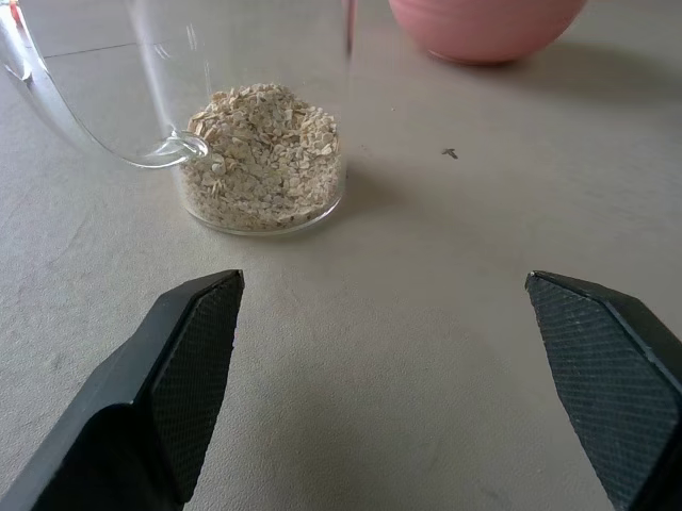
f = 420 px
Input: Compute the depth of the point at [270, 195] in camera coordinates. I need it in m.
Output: Approximately 0.14 m.
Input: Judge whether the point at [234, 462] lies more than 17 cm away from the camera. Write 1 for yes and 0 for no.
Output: 0
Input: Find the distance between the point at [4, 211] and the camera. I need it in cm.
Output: Approximately 14 cm.
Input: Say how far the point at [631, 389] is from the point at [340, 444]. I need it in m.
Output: Approximately 0.06 m.
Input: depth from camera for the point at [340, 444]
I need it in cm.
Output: Approximately 9 cm.
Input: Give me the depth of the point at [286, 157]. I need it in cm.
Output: Approximately 14 cm.
